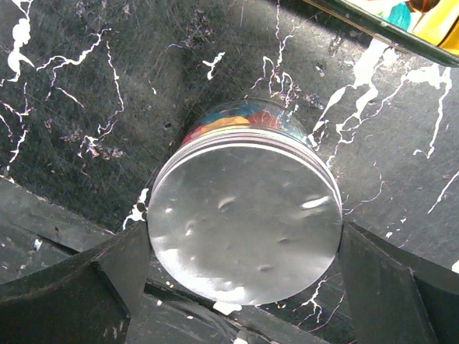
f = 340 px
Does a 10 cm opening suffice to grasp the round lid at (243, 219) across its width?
Yes
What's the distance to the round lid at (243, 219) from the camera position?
139 mm
